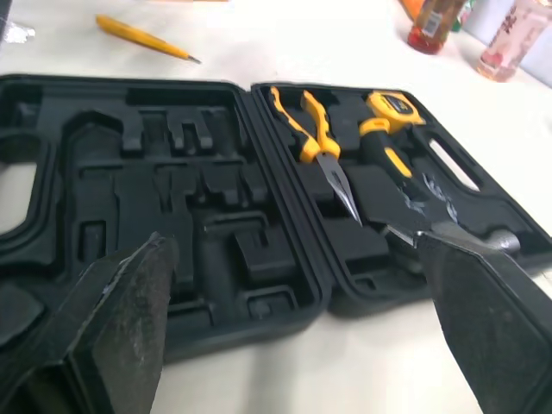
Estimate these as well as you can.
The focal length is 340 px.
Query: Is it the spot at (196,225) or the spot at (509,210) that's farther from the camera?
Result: spot at (509,210)
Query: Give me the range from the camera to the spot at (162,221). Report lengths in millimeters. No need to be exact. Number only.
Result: 203
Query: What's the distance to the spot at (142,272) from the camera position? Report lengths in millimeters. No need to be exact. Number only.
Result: 72
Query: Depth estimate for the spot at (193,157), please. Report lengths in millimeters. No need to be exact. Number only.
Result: 259
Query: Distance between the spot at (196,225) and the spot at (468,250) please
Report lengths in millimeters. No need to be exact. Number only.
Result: 169
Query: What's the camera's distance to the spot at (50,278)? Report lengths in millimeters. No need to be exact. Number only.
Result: 175
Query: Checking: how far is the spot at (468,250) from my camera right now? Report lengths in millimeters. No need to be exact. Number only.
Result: 74
